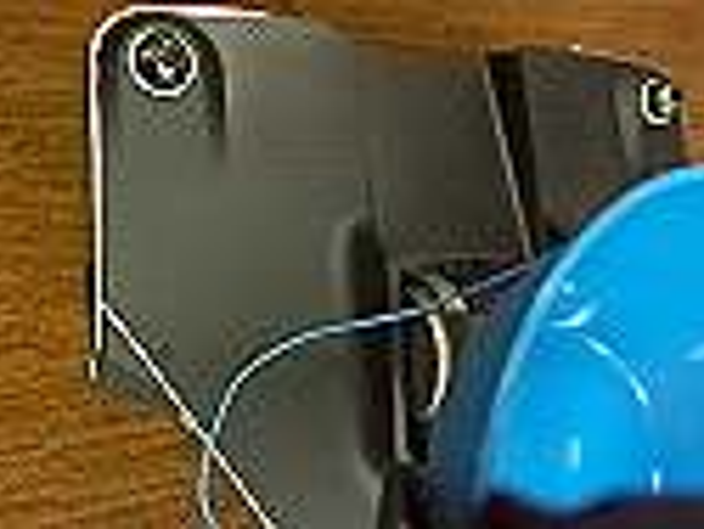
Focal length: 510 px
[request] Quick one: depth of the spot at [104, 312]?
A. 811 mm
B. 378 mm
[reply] B. 378 mm
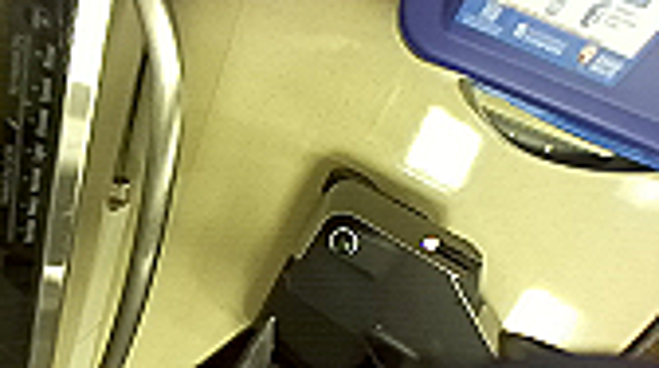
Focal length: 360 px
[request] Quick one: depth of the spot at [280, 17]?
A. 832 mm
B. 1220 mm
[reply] A. 832 mm
